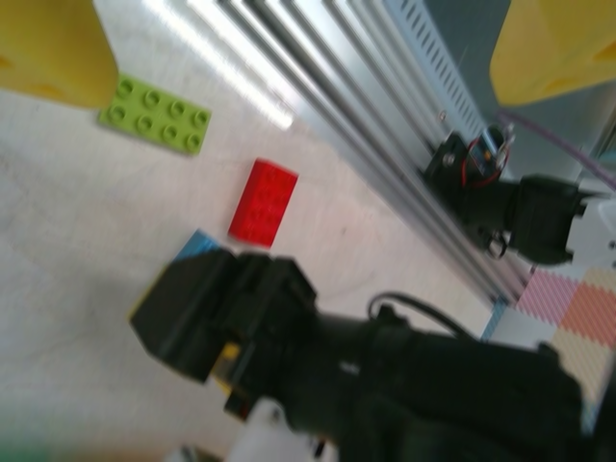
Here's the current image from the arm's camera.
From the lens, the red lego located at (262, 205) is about 11.5 inches away.
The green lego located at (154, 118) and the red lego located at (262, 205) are 3.8 inches apart.
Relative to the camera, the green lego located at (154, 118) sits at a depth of 9.4 inches.
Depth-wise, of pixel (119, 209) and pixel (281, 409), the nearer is pixel (281, 409).
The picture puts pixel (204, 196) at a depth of 11.1 inches.
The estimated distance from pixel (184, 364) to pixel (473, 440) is 4.4 inches.
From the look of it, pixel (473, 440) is 4.1 inches from the camera.
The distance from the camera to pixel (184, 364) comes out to 6.2 inches.
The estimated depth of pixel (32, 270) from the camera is 9.0 inches.
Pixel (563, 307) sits 25.3 inches from the camera.
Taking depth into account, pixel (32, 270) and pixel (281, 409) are 7.0 inches apart.
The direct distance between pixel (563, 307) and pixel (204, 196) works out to 25.5 inches.
